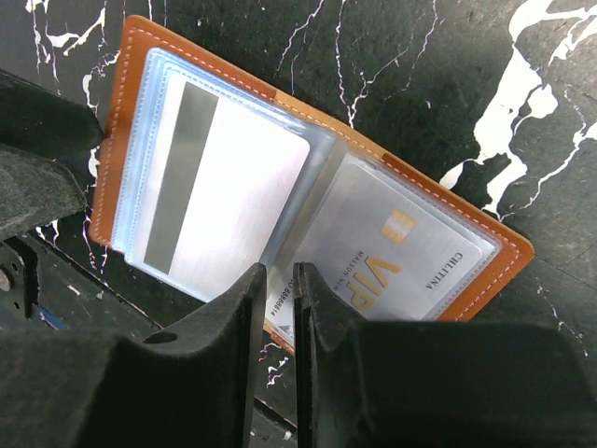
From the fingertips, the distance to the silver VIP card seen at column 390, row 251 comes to 5 cm.
